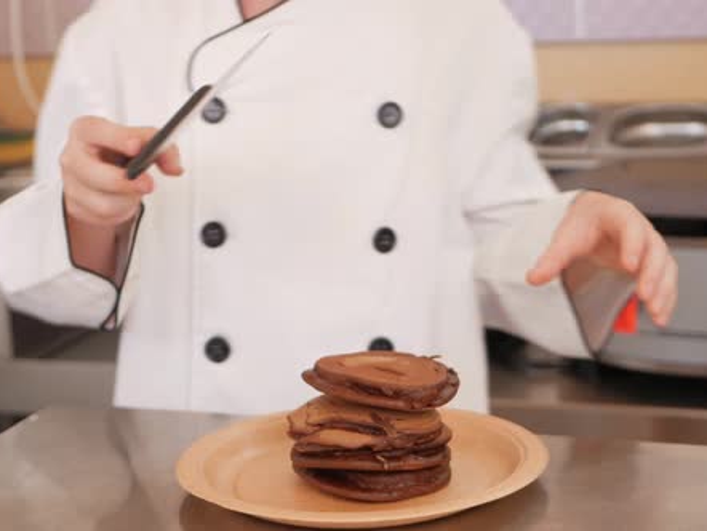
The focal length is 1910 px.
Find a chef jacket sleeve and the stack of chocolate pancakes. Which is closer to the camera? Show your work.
Chef jacket sleeve: pixel (43, 205), depth ≈ 176.8 cm
Stack of chocolate pancakes: pixel (375, 426), depth ≈ 134.4 cm
Compare the depths: 134.4 < 176.8
Answer: stack of chocolate pancakes
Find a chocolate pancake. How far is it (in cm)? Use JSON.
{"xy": [368, 442], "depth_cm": 133.9}
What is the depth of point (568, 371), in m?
2.409
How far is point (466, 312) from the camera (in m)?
1.980
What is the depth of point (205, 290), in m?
1.899
